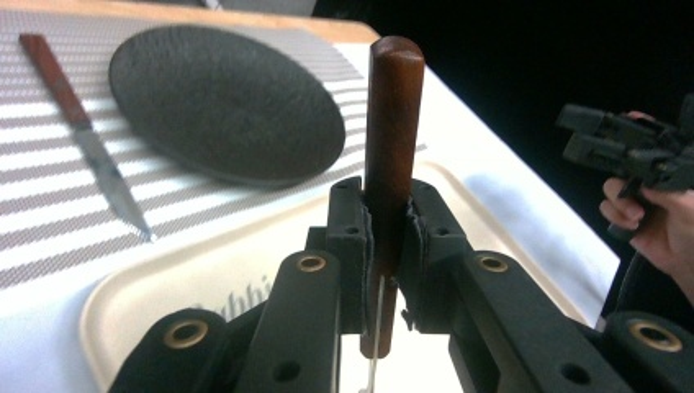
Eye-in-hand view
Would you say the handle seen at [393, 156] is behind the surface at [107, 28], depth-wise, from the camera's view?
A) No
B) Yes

A) No

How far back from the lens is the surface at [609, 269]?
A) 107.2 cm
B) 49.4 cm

B) 49.4 cm

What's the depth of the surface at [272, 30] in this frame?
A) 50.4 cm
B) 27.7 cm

A) 50.4 cm

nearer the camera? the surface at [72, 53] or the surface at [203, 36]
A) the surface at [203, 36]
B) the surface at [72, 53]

B) the surface at [72, 53]

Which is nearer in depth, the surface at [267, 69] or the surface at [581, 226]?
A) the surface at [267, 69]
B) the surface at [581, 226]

A) the surface at [267, 69]

